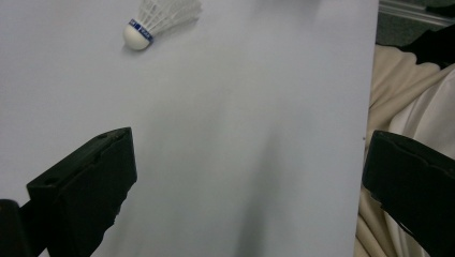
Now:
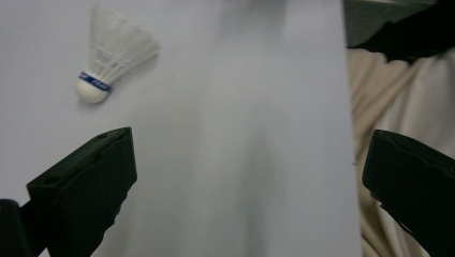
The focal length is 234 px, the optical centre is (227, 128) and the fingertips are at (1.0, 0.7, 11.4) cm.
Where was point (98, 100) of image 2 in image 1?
[140, 47]
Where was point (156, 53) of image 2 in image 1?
[197, 16]
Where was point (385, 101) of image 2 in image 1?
[409, 97]
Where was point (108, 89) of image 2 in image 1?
[150, 39]
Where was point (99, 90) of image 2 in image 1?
[143, 38]
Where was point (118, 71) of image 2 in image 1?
[162, 24]
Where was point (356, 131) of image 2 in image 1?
[370, 127]
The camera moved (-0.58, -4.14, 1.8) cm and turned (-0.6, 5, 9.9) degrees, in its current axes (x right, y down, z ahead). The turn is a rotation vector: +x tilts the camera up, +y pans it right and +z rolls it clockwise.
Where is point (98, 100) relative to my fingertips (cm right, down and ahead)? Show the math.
Match in image 1: (140, 47)
Lens distortion: small
With the camera's turn undone = (140, 47) rotated by (0.6, -5, -9.9) degrees = (102, 60)
Disparity in y = 60 - 100 = -40 px
Pixels from centre = 60 - 128 = -68 px
Depth = (focal length * move down - pixels from centre * move ahead) / disparity = (234 * (-4.14) - (-68) * 1.8) / (-40) = (-968.76 - (-122.4)) / (-40) = -846.36 / (-40) = 21.2 cm
Right of the camera = (x - centre x) * depth / focal length = (98 - 227) * 21.2 / 234 = -11.7 cm
Down from the camera = (y - centre y) * depth / focal length = (100 - 128) * 21.2 / 234 = -2.5 cm
From the fingertips = (right, down, depth) - fingertips = (-11.7, -2.5, 21.2) - (1.0, 0.7, 11.4) = (-12.7, -3.2, 9.8) cm
Would the fingertips close on that exact spot? no
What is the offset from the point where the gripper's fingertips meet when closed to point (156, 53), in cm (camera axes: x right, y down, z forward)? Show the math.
Match in image 1: (197, 16)
Lens distortion: small
With the camera's turn undone = (197, 16) rotated by (0.6, -5, -9.9) degrees = (156, 20)
Disparity in y = 20 - 53 = -33 px
Pixels from centre = 20 - 128 = -108 px
Depth = (focal length * move down - pixels from centre * move ahead) / disparity = (234 * (-4.14) - (-108) * 1.8) / (-33) = (-968.76 - (-194.4)) / (-33) = -774.36 / (-33) = 23.5 cm
Right of the camera ≈ -7.2 cm
Down from the camera ≈ -7.7 cm
From the fingertips = (right, down, depth) - fingertips = (-7.2, -7.7, 23.5) - (1.0, 0.7, 11.4) = (-8.2, -8.4, 12.1) cm
Would the fingertips close on that exact spot? no
